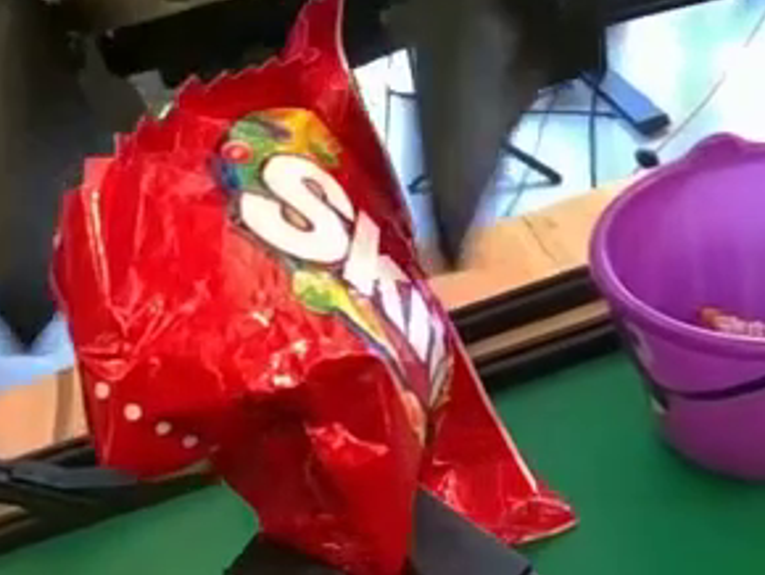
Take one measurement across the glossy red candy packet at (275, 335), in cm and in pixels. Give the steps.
Real size ≈ 3.9 cm
Endpoints: (88, 419), (421, 271)
Apparent size = √((421 - 88)² + (419 - 271)²) = 364 px
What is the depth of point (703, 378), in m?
0.396
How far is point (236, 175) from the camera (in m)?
0.091
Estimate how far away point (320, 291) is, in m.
0.084
